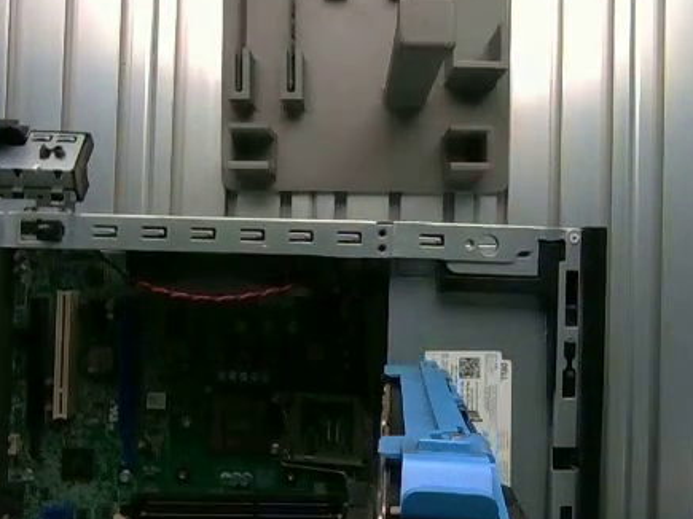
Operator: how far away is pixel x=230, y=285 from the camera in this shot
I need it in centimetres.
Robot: 30.5 centimetres
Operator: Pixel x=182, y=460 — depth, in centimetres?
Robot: 44.2 centimetres
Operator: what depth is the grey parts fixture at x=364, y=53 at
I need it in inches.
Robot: 18.1 inches
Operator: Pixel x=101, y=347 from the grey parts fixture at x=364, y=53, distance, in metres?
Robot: 0.277 metres
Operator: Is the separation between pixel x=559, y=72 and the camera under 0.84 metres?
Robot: yes
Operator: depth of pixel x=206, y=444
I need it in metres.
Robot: 0.442 metres
